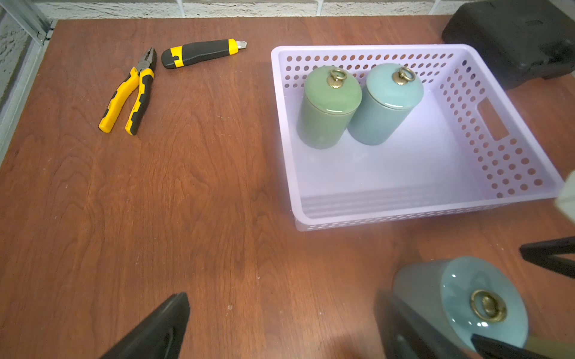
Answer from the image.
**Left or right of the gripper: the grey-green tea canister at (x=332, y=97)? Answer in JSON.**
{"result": "right"}

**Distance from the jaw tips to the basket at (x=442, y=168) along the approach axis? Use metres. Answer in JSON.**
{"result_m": 0.248}

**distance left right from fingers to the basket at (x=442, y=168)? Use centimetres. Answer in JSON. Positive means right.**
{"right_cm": 26.5}

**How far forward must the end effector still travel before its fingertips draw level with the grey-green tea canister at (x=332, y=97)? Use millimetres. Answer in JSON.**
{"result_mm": 217}

